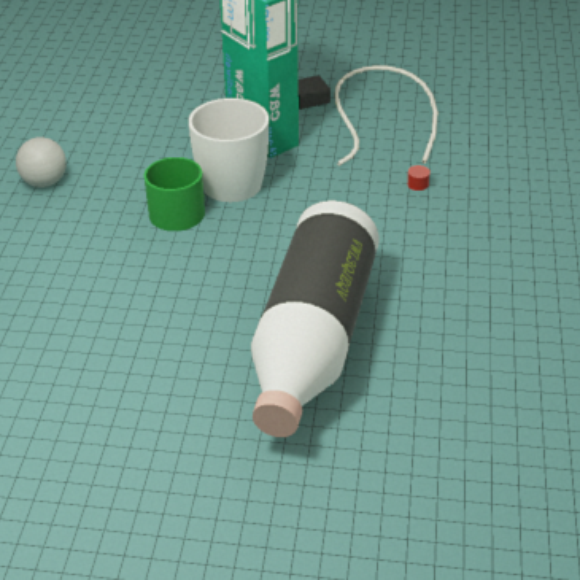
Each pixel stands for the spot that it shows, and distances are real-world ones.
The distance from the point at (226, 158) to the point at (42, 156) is 160 millimetres.
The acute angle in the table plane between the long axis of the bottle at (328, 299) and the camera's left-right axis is 76 degrees.
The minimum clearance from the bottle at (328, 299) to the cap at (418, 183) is 116 millimetres.
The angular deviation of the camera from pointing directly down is 49 degrees.
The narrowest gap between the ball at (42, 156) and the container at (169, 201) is 84 millimetres.
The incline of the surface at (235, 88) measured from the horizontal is 90 degrees.
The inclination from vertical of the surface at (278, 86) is 0 degrees.
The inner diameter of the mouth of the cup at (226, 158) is 61 millimetres.
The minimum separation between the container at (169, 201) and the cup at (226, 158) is 5 millimetres.
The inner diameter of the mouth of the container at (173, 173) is 44 millimetres.
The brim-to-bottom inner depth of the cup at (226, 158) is 62 millimetres.
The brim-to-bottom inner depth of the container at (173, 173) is 34 millimetres.
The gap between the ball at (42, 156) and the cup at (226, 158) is 112 millimetres.
